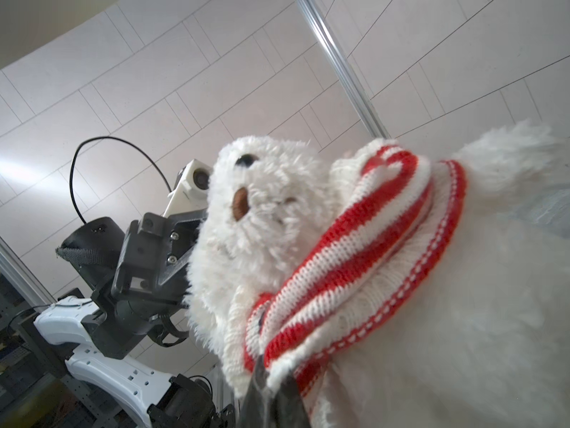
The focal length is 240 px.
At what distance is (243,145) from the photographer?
118 mm

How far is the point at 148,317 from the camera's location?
0.228 metres

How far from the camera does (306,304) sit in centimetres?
8.2

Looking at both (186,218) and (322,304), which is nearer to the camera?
(322,304)

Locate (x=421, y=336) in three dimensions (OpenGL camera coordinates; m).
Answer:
(0.051, -0.043, -0.091)

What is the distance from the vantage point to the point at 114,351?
25.6 cm

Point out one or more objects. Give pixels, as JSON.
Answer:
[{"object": "striped knit garment", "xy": [364, 259]}]

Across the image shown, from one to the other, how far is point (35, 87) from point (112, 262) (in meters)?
0.718

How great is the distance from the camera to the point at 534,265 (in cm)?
9.2

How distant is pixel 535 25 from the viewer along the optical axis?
0.427 meters

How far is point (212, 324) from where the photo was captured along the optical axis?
0.460ft

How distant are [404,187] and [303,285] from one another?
4.8 centimetres

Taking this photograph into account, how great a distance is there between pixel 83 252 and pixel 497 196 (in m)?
0.325

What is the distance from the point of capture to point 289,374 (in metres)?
0.076

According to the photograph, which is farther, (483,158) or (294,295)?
(483,158)

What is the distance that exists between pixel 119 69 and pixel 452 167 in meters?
0.858

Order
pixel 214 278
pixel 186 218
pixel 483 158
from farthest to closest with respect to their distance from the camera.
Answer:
pixel 186 218
pixel 214 278
pixel 483 158

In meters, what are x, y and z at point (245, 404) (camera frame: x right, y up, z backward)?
(-0.011, -0.051, -0.064)
